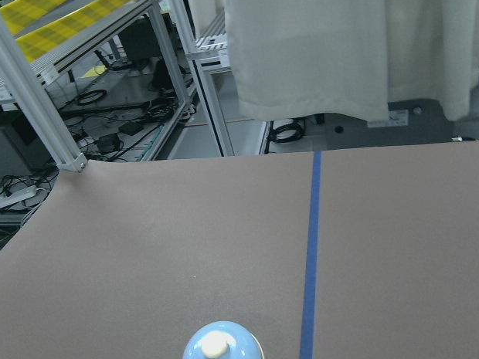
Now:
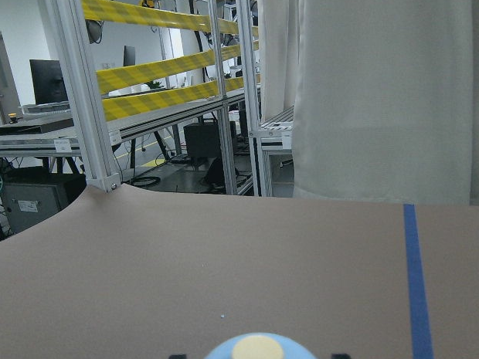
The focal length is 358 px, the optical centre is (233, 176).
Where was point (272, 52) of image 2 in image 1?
out of view
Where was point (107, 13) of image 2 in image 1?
out of view
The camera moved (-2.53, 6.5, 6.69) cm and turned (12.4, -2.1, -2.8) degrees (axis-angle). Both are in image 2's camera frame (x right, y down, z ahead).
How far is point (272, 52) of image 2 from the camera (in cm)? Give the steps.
In image 1: out of view, so can't triangulate
Depth ≈ 121.3 cm
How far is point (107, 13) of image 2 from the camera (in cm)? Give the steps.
In image 1: out of view, so can't triangulate
Depth ≈ 136.8 cm
